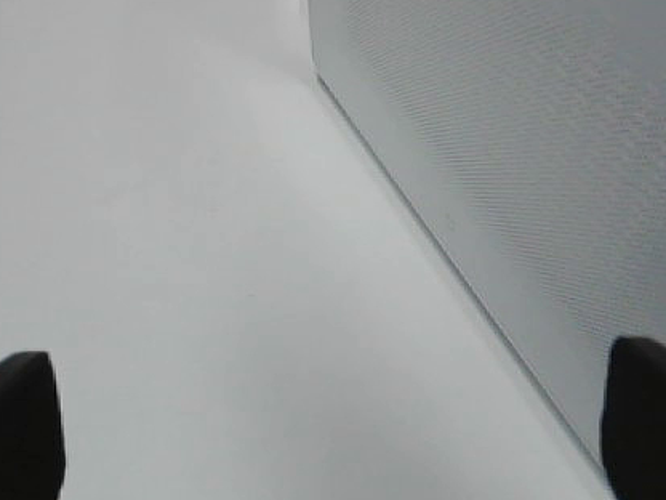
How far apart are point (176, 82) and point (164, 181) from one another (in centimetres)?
8.9

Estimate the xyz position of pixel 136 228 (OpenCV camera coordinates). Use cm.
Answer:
(-11.3, -1.3, 45.7)

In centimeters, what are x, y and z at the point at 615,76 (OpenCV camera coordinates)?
(8.8, -5.4, 24.4)

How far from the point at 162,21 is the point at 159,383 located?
28.9 cm

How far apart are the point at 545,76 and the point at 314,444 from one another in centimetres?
20.0

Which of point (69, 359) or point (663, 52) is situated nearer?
point (663, 52)

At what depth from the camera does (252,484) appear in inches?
14.49

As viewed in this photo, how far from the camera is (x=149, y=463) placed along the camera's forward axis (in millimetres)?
376

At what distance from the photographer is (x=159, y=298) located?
1.404ft

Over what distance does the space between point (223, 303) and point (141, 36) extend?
0.239m

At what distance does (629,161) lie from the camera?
10.01 inches

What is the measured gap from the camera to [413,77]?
1.251 ft

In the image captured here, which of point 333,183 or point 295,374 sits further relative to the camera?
point 333,183

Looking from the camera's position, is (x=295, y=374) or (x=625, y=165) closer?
(x=625, y=165)

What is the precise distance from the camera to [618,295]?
0.291 m

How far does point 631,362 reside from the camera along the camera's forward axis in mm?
111

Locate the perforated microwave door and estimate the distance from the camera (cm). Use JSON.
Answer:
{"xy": [591, 120], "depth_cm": 26.5}

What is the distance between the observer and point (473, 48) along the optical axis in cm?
31.8
